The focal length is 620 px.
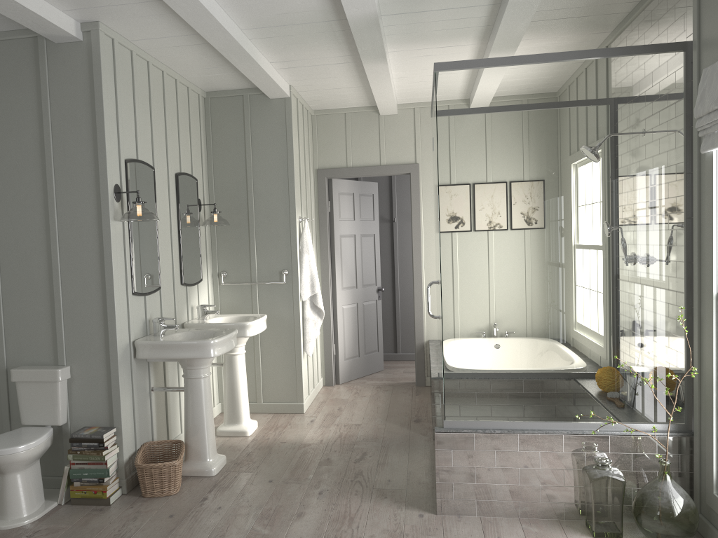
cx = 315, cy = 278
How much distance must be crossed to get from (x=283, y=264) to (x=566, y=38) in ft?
8.88

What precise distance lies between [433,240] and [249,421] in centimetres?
254

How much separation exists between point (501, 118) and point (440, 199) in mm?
501

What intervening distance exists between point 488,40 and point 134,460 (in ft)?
11.8

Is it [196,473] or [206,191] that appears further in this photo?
[206,191]

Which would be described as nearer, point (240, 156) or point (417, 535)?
point (417, 535)

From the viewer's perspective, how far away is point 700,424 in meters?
2.96

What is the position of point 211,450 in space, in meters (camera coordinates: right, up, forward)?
(-0.68, -1.11, 4.03)

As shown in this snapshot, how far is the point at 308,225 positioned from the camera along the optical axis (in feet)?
19.0

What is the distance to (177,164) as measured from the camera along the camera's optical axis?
4.66 metres

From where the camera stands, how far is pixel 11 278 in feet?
12.4

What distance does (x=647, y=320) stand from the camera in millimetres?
3084

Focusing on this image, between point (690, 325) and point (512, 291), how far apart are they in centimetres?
85

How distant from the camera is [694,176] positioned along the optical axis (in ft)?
9.60

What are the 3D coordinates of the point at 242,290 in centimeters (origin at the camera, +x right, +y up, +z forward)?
(-63, -10, 536)

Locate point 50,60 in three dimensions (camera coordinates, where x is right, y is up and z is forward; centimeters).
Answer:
(-155, 128, 363)

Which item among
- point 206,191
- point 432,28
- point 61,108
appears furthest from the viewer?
point 206,191

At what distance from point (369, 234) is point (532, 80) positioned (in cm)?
371

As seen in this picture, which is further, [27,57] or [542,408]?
[27,57]

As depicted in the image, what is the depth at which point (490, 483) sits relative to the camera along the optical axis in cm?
322

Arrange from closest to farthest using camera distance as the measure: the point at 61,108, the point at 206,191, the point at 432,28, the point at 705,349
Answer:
the point at 705,349 < the point at 61,108 < the point at 432,28 < the point at 206,191

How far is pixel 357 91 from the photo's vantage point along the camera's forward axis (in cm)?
547

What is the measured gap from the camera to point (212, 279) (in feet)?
17.6
